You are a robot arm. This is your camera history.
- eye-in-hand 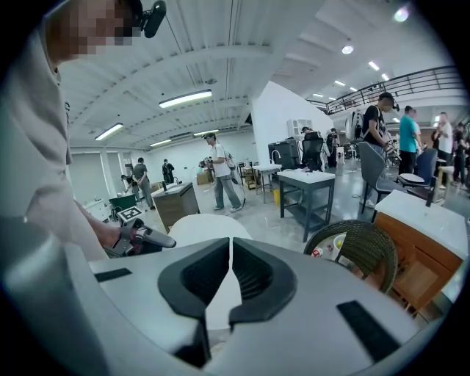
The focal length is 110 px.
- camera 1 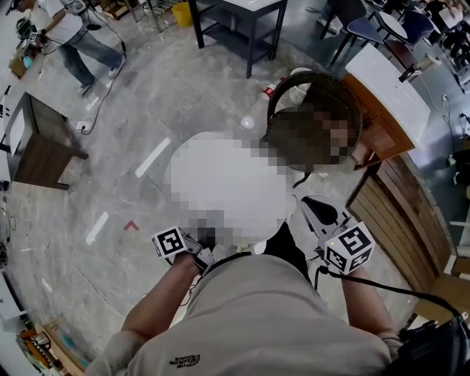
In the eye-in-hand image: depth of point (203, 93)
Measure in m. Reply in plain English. Judging by eye, point (203, 93) is 1.91 m from the camera.
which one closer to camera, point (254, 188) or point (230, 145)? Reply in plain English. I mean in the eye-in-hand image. Of point (254, 188) and point (230, 145), the lower depth value goes to point (254, 188).
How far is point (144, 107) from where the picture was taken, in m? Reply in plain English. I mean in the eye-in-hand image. The z-distance from the camera to point (144, 107) is 2.10 m.
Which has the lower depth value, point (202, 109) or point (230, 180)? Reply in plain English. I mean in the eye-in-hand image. Of point (202, 109) and point (230, 180), nearest the camera position is point (230, 180).
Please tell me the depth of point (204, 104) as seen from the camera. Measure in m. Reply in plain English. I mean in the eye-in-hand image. Relative to the camera, point (204, 104) sits at a depth of 3.01 m.
